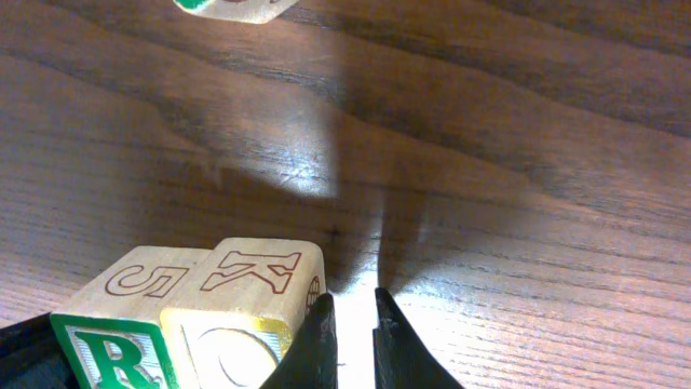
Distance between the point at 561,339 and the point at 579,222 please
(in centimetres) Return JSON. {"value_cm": 3.7}
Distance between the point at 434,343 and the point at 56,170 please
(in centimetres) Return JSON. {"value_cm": 12.3}
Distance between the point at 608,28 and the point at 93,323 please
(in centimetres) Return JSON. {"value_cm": 12.6}
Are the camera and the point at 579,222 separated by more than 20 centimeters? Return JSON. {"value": false}
